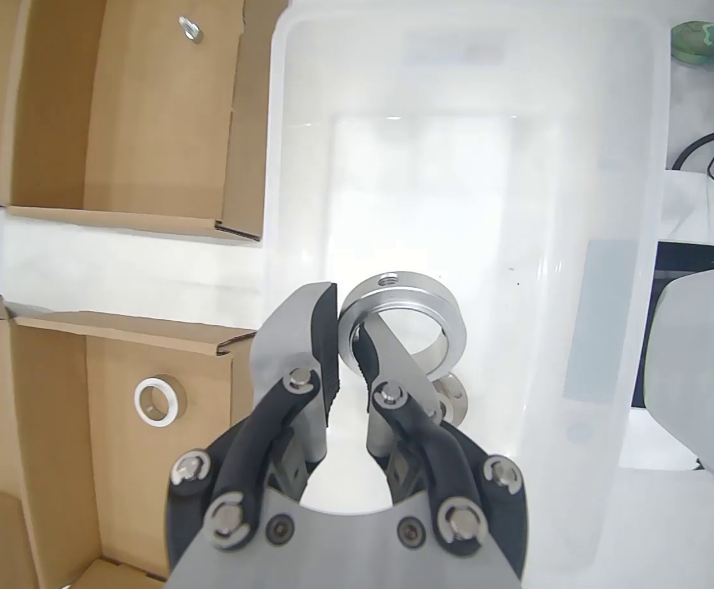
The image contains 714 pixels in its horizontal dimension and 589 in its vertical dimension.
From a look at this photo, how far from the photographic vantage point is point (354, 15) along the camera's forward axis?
219mm

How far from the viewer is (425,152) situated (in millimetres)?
250

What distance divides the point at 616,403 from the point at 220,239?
357mm

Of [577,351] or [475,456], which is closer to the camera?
[475,456]

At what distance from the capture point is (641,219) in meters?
0.215

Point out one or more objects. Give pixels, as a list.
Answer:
- metal collar ring (400, 320)
- clear plastic tray (456, 164)

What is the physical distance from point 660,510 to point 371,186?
0.365m

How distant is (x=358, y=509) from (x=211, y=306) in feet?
0.760

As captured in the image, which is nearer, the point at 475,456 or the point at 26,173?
the point at 475,456

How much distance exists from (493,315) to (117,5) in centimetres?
46.1

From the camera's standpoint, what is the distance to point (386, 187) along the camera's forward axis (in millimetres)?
255

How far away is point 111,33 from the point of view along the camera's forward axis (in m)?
0.285

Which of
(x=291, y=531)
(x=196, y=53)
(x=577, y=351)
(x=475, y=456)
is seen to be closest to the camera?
(x=291, y=531)

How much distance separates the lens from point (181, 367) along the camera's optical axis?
28.6 cm

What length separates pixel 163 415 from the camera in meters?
0.289

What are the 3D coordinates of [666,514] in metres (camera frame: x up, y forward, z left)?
(-0.185, 0.232, -0.264)

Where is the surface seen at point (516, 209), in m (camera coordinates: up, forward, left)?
(0.064, 0.240, -0.121)

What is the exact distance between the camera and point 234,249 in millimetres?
277
